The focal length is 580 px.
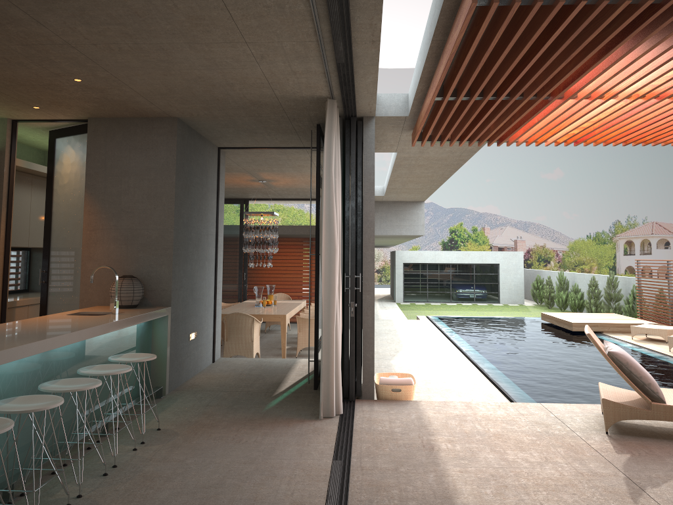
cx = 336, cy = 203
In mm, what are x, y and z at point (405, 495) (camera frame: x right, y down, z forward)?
(424, 1802, 3590)

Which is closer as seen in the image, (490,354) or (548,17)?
(548,17)

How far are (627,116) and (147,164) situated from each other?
16.0 ft

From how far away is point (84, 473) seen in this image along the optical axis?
3.85 metres

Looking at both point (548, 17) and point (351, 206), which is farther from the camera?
point (351, 206)

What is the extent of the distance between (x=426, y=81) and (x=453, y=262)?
27.1 m

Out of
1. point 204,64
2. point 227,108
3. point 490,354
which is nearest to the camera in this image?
point 204,64

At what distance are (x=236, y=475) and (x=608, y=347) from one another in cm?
346

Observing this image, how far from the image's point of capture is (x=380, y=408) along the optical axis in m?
5.66

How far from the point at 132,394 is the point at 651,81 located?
17.2 feet

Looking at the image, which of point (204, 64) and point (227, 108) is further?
point (227, 108)

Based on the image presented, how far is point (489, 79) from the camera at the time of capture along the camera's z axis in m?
4.65

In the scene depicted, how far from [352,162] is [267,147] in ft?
7.71

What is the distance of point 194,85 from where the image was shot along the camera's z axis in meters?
5.15

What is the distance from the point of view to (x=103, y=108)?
237 inches

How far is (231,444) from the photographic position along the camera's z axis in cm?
446

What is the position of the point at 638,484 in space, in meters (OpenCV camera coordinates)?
(1.97, 1.83, 3.80)

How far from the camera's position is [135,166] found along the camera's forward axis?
6.33 meters

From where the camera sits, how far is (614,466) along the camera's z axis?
4.12 metres

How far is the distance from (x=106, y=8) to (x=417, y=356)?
27.3ft

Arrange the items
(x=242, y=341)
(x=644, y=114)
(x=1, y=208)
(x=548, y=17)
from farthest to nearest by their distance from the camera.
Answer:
(x=242, y=341)
(x=1, y=208)
(x=644, y=114)
(x=548, y=17)

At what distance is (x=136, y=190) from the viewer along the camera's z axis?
248 inches

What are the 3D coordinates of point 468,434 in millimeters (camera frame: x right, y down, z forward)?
(1098, 1920, 4838)
